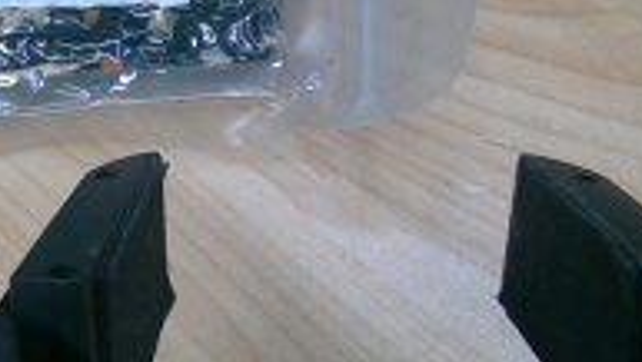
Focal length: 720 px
I'd like the distance from the camera to point (151, 14).
A. 94 millimetres
B. 185 millimetres
C. 366 millimetres
D. 722 millimetres
Answer: B.
Let me know the depth of point (454, 181).
A. 73 millimetres
B. 111 millimetres
C. 168 millimetres
D. 255 millimetres
Answer: C.
If I'm looking through this camera, how far away is point (483, 177)?
A. 168 millimetres
B. 380 millimetres
C. 112 millimetres
D. 253 millimetres
Answer: A.
